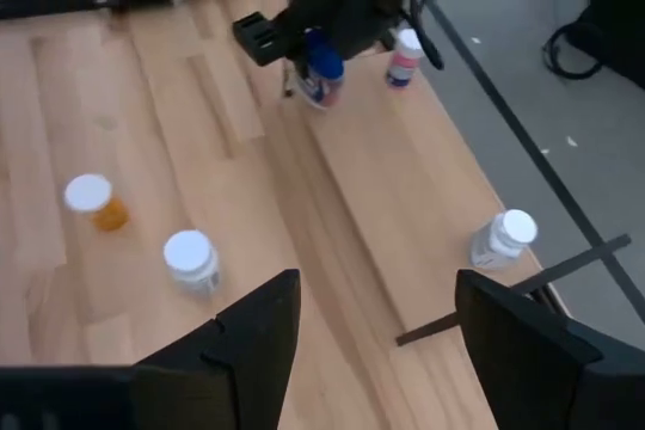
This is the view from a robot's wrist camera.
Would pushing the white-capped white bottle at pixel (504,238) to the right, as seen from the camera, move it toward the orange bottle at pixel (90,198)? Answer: no
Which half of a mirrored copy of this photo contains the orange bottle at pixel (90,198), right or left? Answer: right
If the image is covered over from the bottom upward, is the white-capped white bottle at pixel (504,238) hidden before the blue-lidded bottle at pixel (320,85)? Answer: yes
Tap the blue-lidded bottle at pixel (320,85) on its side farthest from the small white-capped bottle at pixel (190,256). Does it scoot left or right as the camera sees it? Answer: left
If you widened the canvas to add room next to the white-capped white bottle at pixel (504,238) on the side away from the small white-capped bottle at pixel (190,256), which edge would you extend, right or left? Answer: right
